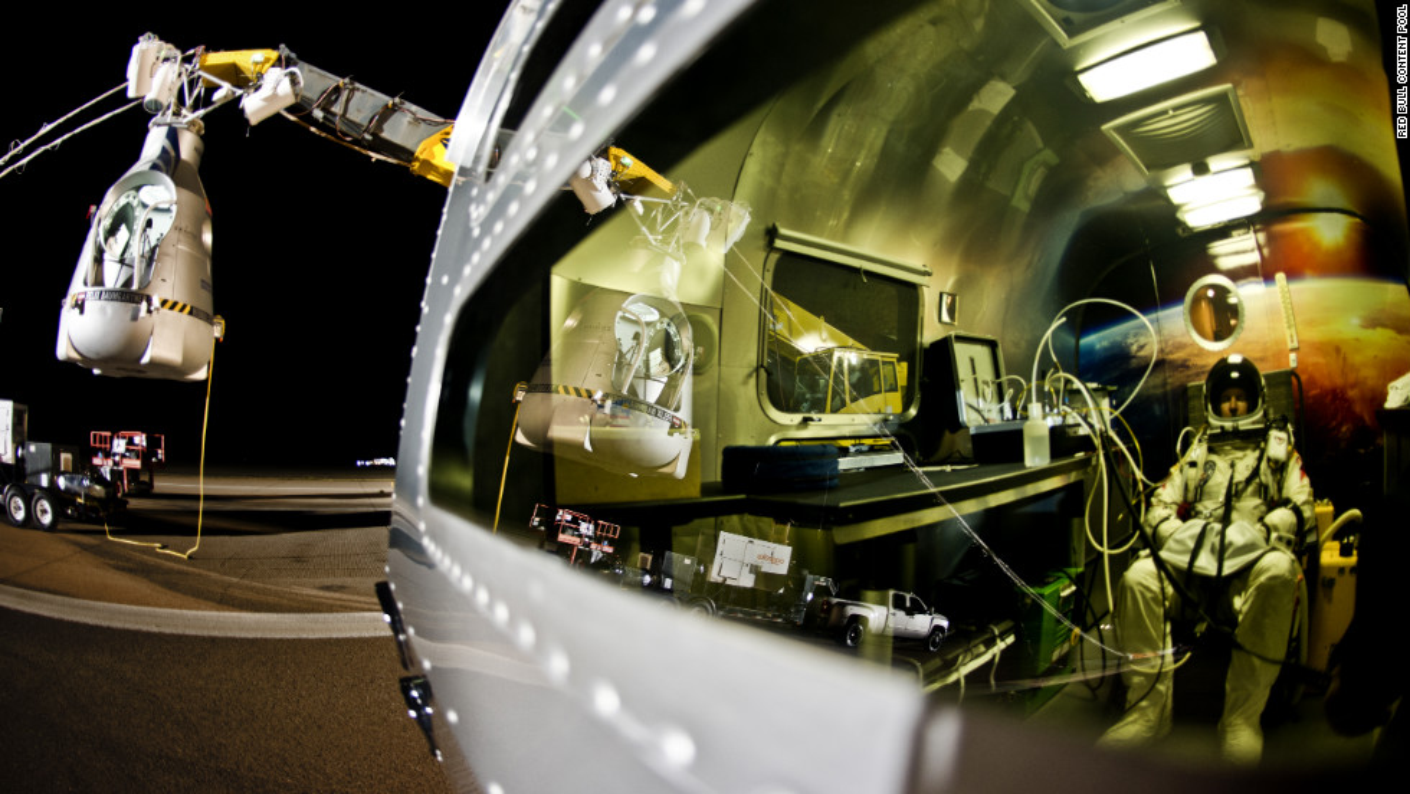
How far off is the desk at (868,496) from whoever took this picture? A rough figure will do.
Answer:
about 2.5 meters
